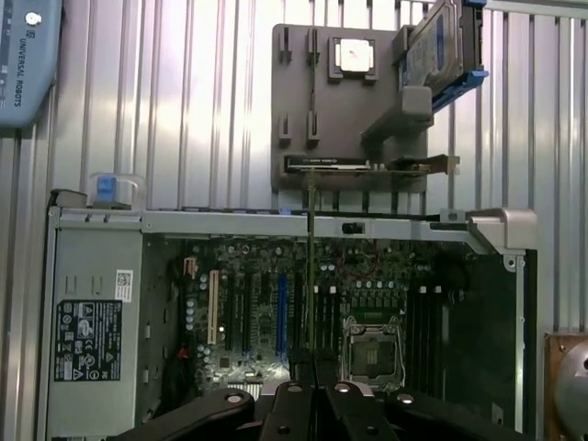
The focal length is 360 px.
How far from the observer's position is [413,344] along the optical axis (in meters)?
0.46

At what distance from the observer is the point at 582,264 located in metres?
0.51

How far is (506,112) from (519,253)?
0.28 metres

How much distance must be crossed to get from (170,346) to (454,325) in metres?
0.34

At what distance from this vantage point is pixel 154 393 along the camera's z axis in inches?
13.30

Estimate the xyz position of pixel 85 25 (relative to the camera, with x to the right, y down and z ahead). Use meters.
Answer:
(-0.263, -0.253, 0.453)

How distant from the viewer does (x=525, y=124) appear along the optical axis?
1.675 feet

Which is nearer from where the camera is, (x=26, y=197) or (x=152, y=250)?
(x=152, y=250)

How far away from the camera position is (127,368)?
28.8cm

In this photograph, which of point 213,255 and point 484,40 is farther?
point 484,40

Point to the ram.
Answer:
(311, 239)

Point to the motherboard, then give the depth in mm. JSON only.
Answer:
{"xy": [267, 313], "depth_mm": 444}

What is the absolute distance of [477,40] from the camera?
336mm

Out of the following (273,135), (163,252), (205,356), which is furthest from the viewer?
(273,135)

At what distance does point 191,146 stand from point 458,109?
36.8 cm

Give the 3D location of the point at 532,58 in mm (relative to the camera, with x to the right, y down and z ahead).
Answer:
(345, -240, 516)

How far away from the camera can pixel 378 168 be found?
40.8 centimetres

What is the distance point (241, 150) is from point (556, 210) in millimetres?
450

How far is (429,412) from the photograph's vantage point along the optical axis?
9.4 centimetres
